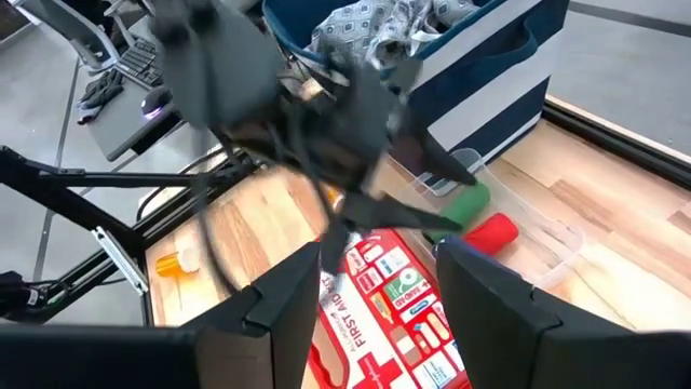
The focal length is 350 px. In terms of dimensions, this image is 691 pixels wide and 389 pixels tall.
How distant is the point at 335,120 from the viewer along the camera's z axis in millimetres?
225

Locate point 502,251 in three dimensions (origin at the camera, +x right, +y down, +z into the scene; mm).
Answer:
(205, 72, 457)

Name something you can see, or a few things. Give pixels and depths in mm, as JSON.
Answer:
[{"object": "red cylinder", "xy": [491, 229], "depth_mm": 436}, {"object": "green cylinder", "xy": [466, 205], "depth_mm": 475}]

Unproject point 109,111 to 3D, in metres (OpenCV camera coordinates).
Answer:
(-0.763, -0.273, 1.121)

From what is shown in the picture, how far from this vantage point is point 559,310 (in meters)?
0.06

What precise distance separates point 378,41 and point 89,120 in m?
1.08

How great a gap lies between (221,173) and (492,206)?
1.755 ft

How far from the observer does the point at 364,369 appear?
1.165ft

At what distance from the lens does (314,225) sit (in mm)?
605

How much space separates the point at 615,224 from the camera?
42.4 cm

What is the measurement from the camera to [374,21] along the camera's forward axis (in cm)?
56.5

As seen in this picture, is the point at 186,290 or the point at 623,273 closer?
the point at 623,273

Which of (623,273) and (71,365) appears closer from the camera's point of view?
(71,365)

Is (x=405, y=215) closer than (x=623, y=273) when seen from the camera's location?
Yes

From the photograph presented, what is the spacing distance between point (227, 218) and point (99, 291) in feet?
1.14

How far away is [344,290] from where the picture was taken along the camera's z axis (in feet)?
1.36

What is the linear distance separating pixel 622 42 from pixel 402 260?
1.91 m

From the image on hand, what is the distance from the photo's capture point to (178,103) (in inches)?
7.49
